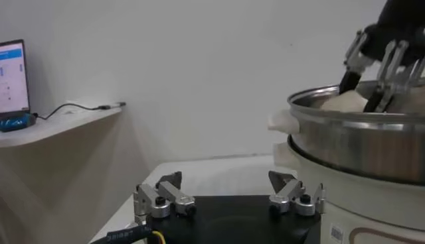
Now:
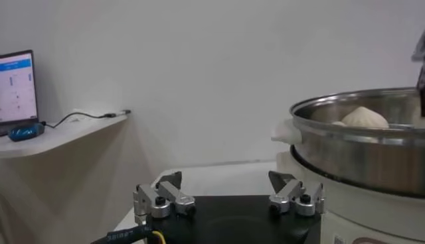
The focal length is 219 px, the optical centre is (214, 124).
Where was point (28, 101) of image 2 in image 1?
[20, 92]
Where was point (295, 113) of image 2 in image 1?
[294, 102]
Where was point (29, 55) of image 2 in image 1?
[20, 45]
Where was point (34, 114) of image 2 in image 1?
[26, 106]
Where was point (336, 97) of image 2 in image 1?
[334, 88]
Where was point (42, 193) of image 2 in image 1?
[35, 187]
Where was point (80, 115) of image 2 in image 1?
[72, 107]
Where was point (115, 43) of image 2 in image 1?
[110, 33]
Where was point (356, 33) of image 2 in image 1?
[355, 25]
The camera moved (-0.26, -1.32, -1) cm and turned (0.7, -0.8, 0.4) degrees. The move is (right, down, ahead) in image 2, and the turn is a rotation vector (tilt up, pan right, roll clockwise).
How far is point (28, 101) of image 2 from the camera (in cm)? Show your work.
Same point in image 1: (20, 92)
Lens distortion: small
With the camera's turn undone = (20, 92) rotated by (-0.7, 0.8, -0.4) degrees = (25, 96)
Parallax in y = 96 - 101 = -5 px, too small to triangulate
Estimated depth ~ 73.8 cm
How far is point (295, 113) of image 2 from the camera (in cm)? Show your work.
Same point in image 1: (294, 102)
Lens distortion: small
With the camera's turn undone = (294, 102) rotated by (-0.7, 0.8, -0.4) degrees = (297, 104)
Parallax in y = 104 - 113 = -9 px, too small to triangulate
Estimated depth ~ 37.6 cm
